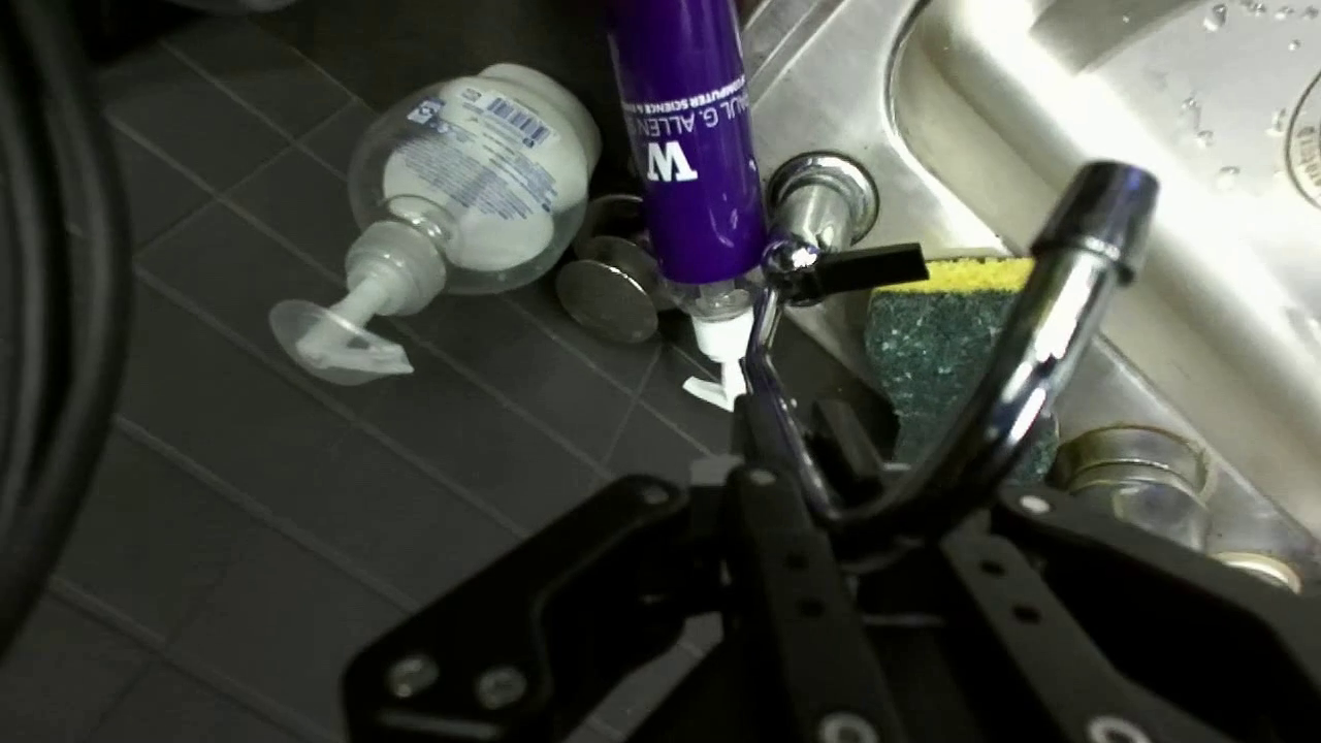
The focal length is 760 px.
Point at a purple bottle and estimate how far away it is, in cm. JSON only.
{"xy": [676, 53], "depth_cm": 25.5}
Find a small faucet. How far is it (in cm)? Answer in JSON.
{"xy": [910, 509], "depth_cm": 10.9}
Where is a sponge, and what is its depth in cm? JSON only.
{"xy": [937, 316], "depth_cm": 31.1}
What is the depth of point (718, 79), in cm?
26.2
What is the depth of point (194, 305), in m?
0.278
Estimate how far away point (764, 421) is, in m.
0.152
